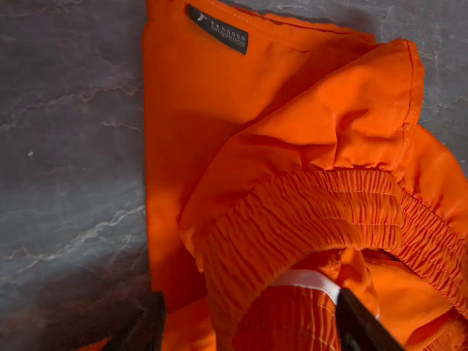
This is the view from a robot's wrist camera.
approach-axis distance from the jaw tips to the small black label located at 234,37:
0.114 metres
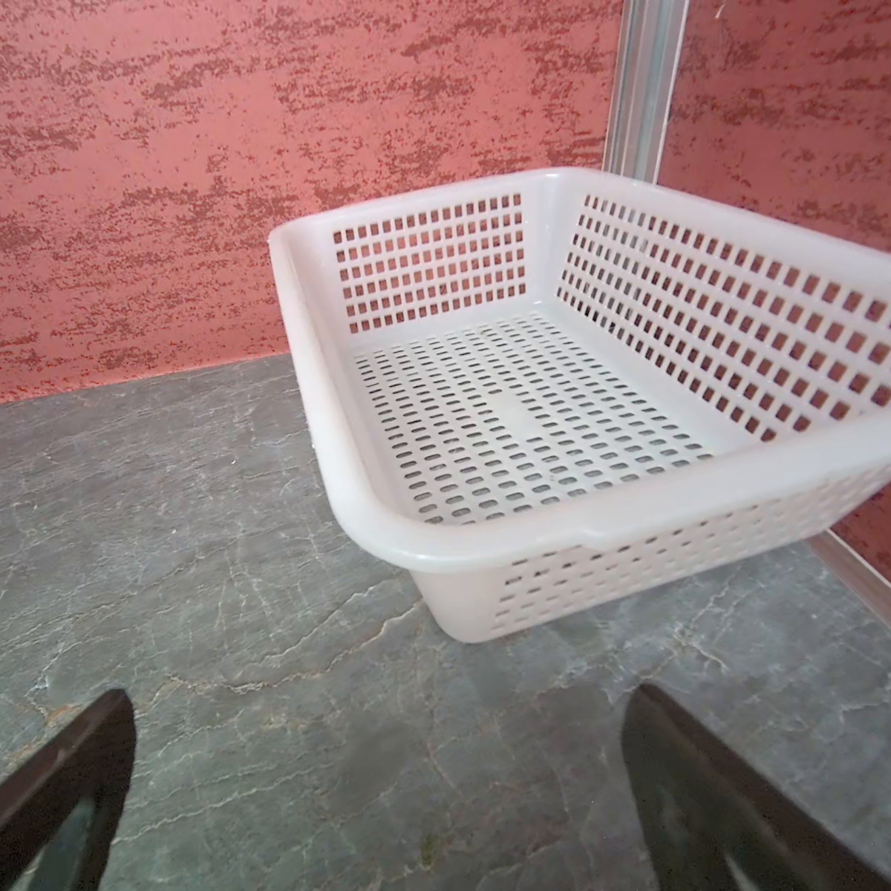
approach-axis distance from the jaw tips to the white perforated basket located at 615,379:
0.268 metres
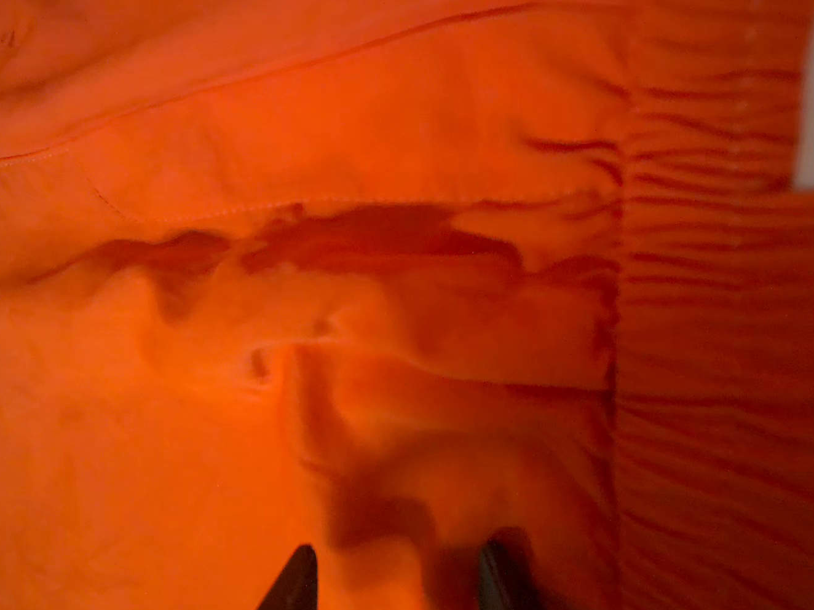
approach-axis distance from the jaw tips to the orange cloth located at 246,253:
0.039 metres
